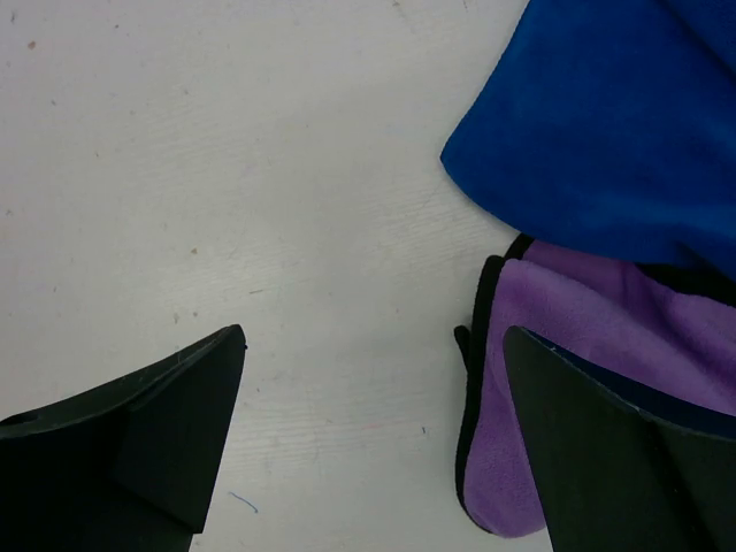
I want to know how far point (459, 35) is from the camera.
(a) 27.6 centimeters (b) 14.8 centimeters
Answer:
(a) 27.6 centimeters
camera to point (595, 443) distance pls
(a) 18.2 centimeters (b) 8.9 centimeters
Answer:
(b) 8.9 centimeters
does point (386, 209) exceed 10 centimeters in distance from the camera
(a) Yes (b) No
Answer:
(a) Yes
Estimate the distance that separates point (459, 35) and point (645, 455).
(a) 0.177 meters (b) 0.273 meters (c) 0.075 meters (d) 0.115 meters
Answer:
(b) 0.273 meters
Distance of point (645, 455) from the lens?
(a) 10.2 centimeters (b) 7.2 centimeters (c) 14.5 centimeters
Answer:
(b) 7.2 centimeters
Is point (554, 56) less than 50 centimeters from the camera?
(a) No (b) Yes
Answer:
(b) Yes
